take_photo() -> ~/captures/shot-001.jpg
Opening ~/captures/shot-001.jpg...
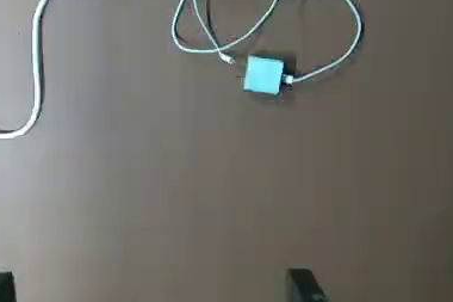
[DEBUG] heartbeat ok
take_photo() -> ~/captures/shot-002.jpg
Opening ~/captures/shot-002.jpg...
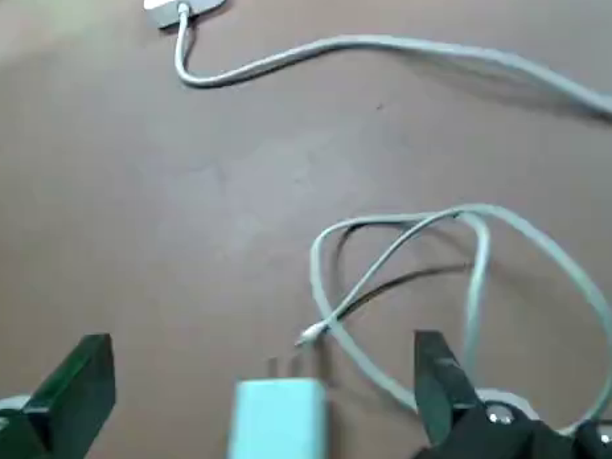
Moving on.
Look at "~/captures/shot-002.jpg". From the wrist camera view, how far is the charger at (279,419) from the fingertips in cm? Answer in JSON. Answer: {"value_cm": 10.8}
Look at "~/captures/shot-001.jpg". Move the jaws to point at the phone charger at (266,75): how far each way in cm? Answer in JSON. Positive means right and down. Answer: {"right_cm": 11.3, "down_cm": -5.2}
